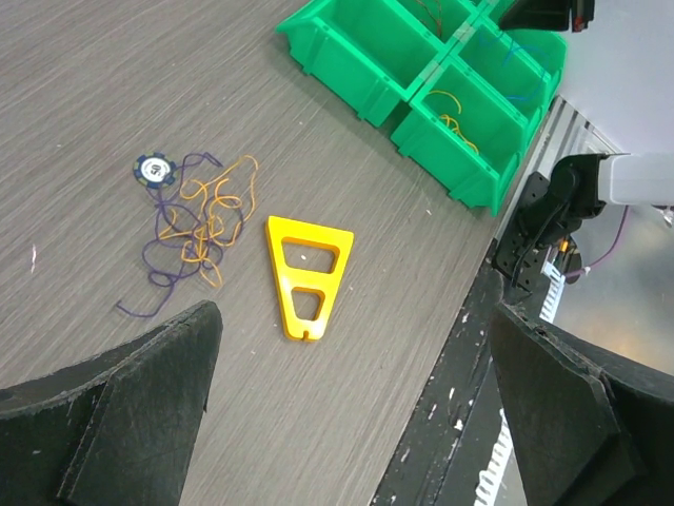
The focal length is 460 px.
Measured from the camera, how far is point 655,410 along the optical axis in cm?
6.3

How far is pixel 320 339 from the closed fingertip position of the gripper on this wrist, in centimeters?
33.1

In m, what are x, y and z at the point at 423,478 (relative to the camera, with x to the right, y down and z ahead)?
(0.089, 0.230, 0.458)

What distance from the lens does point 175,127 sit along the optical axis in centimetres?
49.6

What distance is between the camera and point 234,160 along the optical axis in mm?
507

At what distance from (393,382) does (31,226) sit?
14.60 inches

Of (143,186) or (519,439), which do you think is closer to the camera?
(519,439)

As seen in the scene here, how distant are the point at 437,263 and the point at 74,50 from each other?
0.46m

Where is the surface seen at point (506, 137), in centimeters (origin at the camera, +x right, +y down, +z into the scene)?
(23.7, -16.1, 62.0)

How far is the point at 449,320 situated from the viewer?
1.766 feet

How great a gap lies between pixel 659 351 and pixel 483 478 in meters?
0.39

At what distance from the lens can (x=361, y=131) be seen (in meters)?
0.59

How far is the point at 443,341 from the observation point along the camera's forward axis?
52.6cm

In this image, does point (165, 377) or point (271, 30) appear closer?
point (165, 377)

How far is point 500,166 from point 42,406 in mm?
640

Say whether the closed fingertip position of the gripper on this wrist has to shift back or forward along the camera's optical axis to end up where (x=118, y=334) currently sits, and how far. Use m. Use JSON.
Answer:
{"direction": "forward", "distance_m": 0.258}

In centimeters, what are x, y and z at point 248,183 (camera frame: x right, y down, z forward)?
(-9.6, -7.5, 50.4)

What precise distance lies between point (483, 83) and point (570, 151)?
10.32 inches

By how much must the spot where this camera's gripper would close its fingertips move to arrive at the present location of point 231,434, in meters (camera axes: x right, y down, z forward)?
(-0.101, 0.143, 0.261)

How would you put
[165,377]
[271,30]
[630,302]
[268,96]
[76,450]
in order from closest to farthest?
[76,450], [165,377], [268,96], [271,30], [630,302]

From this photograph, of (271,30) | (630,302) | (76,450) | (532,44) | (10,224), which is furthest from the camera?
(532,44)

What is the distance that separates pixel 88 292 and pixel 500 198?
47.8cm

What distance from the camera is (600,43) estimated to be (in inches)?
27.73

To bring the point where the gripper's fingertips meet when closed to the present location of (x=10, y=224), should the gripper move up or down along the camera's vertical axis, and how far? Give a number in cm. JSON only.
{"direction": "up", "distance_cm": 4.3}

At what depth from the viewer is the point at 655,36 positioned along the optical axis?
65.6cm

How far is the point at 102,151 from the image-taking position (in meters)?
0.46

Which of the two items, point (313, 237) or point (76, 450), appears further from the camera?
point (313, 237)
